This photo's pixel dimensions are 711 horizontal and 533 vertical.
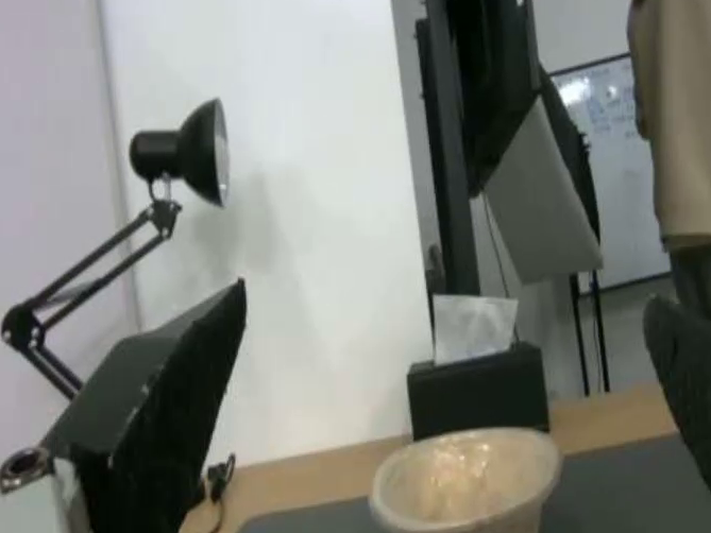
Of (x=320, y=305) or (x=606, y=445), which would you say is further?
(x=320, y=305)

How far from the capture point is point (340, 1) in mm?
952

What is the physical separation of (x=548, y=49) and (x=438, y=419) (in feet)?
9.01

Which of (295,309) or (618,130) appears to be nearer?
(295,309)

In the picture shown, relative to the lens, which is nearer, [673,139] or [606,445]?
[606,445]

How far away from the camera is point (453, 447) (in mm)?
494

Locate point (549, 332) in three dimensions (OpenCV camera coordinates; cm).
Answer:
(110.0, 28.0, 281.6)

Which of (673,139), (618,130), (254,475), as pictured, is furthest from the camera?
(618,130)

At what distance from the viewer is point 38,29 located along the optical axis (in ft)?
3.33

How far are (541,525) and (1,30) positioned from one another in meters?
1.12

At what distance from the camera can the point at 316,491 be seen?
0.72m

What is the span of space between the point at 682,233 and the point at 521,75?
63.3cm

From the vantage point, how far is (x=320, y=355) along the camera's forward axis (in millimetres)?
937

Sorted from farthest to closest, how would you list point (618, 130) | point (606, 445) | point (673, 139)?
point (618, 130), point (673, 139), point (606, 445)

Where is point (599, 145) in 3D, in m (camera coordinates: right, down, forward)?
(1.330, -0.494, 2.726)

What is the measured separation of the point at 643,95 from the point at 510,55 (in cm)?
71.2

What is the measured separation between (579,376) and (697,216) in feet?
5.75

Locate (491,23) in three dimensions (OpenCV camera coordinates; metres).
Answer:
(0.249, -0.331, 0.942)

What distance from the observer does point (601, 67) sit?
2733 millimetres

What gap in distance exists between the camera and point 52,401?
3.253ft

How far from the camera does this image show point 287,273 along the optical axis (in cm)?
95.3

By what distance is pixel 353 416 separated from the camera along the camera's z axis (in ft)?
3.02
